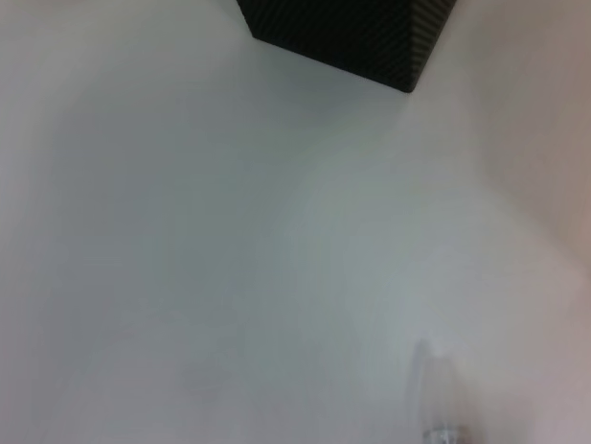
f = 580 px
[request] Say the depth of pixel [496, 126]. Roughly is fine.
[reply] Roughly 21 centimetres from the viewpoint.
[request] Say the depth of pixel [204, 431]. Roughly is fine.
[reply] Roughly 20 centimetres from the viewpoint.
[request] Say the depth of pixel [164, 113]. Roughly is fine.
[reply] Roughly 24 centimetres from the viewpoint.
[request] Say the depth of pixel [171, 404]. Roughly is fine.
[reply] Roughly 20 centimetres from the viewpoint.
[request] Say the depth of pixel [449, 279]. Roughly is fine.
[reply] Roughly 20 centimetres from the viewpoint.
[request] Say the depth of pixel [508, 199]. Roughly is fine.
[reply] Roughly 20 centimetres from the viewpoint.
